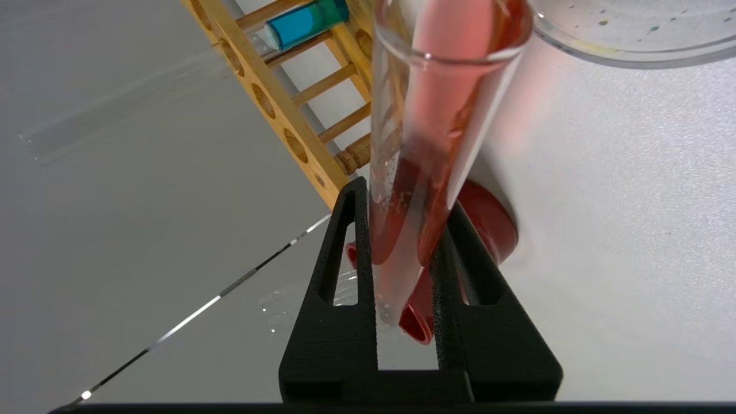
the spot at pixel [160, 50] distance from lens	389 mm.
depth offset the spot at pixel [295, 65] relative to the spot at pixel [456, 317]	296 mm.
estimated depth of the spot at pixel [85, 111]	366 mm.
the spot at pixel [245, 270] depth estimate	396 mm.
